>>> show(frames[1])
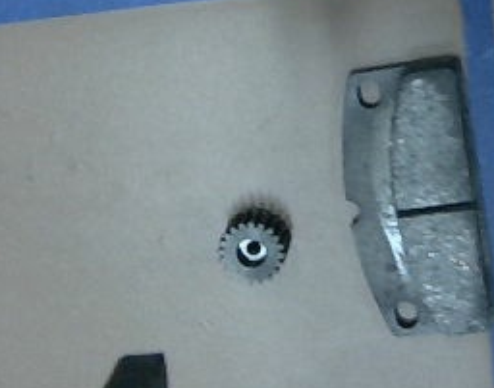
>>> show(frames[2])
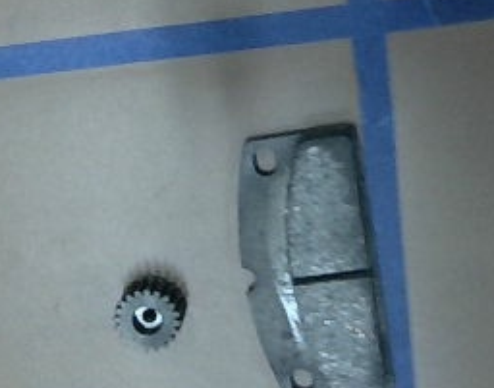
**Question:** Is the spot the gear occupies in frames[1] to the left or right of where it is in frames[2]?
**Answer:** Right.

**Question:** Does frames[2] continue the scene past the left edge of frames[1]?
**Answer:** No.

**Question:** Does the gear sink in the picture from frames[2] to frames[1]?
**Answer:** No.

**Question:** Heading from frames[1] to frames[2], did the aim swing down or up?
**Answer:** Up.

